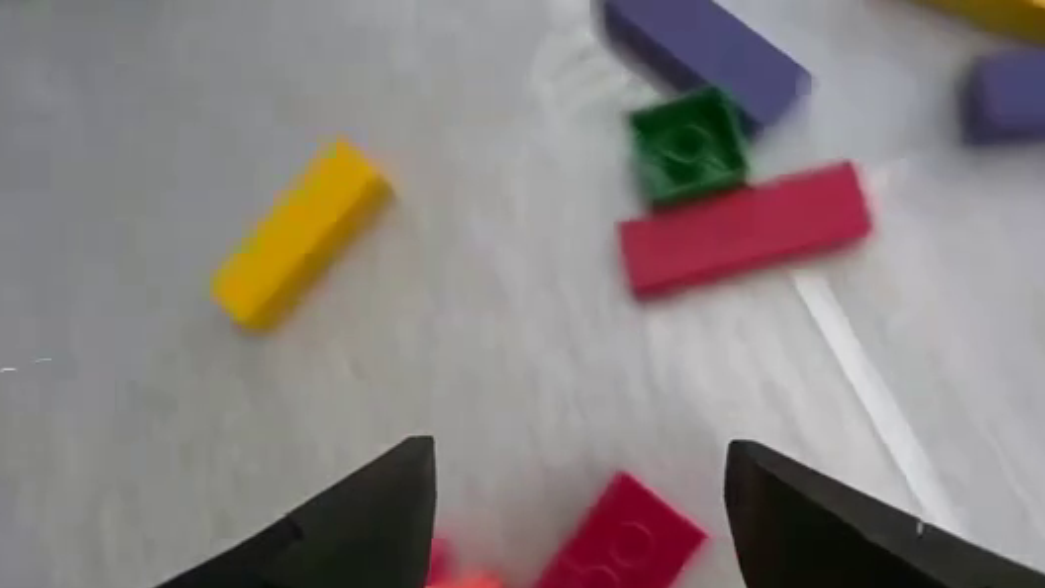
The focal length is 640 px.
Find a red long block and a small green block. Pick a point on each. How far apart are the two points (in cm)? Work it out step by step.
Red long block: at (796, 216), depth ≈ 19.7 cm
Small green block: at (687, 135), depth ≈ 20.7 cm
Offset in the image plane ≈ 4.2 cm
Depth offset = 20.7 - 19.7 = 1.0 cm
Distance = √(offset in the image plane² + depth offset²) = √(4.2² + 1.0²) = 4.3 cm
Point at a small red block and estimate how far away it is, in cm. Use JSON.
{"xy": [620, 561], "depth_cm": 18.5}
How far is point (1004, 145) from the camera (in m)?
0.201
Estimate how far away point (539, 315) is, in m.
0.227
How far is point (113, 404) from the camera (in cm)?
26.2
